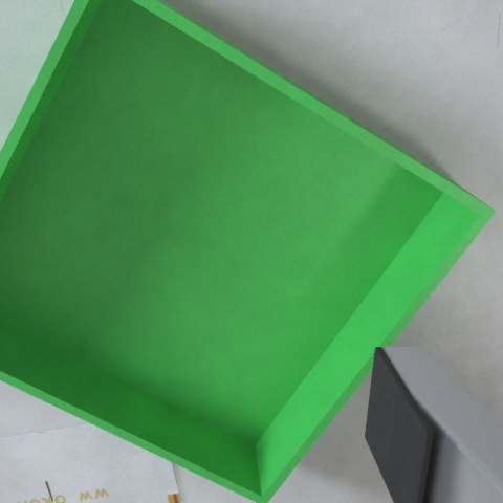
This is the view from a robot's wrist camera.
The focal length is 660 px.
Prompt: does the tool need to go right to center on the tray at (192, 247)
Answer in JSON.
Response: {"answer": true}

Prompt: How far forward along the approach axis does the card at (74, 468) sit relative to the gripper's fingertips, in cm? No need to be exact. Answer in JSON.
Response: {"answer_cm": 14}

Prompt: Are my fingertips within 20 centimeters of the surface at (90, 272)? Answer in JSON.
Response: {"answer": true}

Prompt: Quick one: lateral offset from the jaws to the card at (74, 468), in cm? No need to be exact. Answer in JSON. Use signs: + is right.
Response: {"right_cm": -4}

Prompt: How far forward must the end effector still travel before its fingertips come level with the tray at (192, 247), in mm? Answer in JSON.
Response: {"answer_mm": 131}

